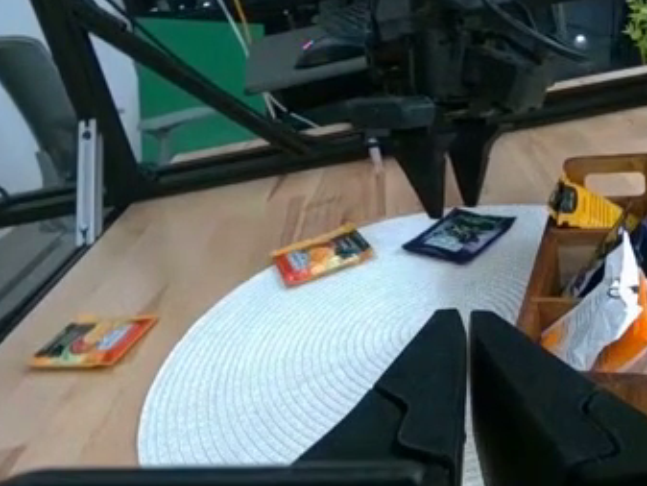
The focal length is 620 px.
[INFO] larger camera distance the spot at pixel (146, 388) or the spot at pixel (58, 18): spot at pixel (58, 18)
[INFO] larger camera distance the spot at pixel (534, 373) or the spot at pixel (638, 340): spot at pixel (638, 340)
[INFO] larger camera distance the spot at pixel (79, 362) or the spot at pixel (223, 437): spot at pixel (79, 362)
